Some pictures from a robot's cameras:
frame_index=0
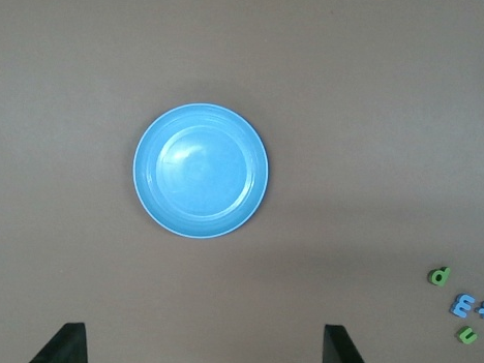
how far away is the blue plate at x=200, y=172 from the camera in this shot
614 millimetres.

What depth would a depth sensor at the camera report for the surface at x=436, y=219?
652 millimetres.

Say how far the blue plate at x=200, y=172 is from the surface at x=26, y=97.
286 millimetres.

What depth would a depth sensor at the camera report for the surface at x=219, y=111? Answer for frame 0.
597 millimetres.

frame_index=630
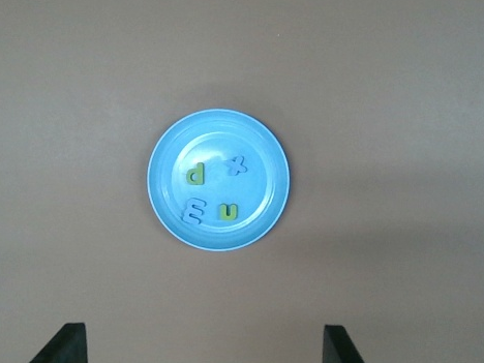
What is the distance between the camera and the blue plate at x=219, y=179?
583 millimetres.

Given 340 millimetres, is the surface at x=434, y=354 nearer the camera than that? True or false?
False.

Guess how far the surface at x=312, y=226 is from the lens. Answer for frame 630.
593 millimetres.

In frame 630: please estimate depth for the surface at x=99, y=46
576 millimetres.

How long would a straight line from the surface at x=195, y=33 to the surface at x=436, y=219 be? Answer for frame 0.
480 millimetres.

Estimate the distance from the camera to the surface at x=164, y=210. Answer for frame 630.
577 millimetres.

